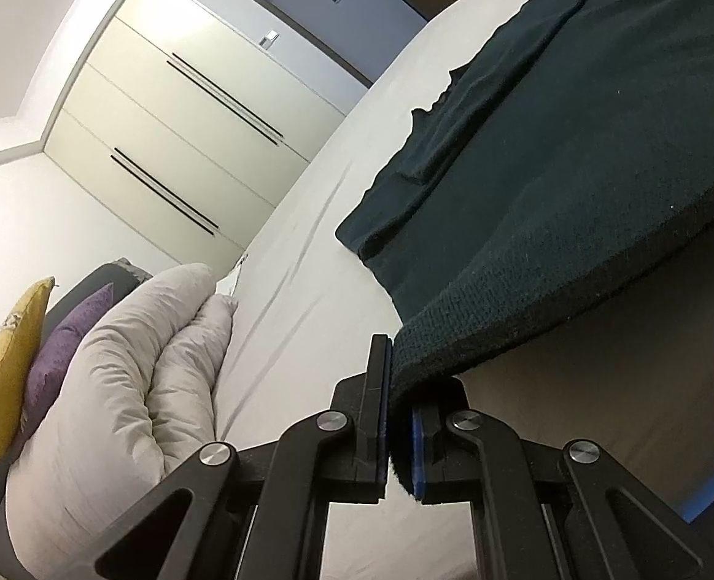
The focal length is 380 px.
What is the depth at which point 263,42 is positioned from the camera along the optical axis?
2537 millimetres

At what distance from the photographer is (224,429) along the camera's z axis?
609 millimetres

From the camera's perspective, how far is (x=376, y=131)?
0.937 m

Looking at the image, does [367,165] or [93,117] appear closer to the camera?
[367,165]

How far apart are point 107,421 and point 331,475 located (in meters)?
0.626

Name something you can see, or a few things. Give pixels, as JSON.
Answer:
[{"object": "white bed", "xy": [317, 233]}, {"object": "dark green garment", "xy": [593, 129]}]

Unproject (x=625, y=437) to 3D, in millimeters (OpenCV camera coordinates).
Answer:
(117, 70, 130)

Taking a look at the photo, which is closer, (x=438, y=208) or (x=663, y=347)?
(x=663, y=347)

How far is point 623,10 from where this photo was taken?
0.266m

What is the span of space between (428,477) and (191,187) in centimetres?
290.9

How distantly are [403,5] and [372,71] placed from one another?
77.2cm

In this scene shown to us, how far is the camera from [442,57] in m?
0.834

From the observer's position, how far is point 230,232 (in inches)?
108.05

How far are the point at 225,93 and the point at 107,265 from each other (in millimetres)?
1427

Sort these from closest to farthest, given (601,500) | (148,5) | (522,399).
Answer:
(601,500), (522,399), (148,5)

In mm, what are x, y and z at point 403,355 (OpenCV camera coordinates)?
(12, 18, 103)

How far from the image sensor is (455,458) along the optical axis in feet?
0.247

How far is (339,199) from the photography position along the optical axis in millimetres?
823
